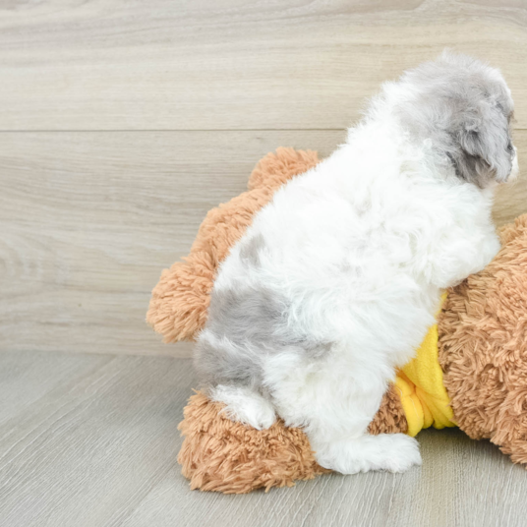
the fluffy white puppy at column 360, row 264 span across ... 133 millimeters.
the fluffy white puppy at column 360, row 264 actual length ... 286 millimeters.
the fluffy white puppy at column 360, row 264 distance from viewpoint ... 623 millimeters.
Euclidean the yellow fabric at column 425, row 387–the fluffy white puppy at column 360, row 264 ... 121 millimeters.
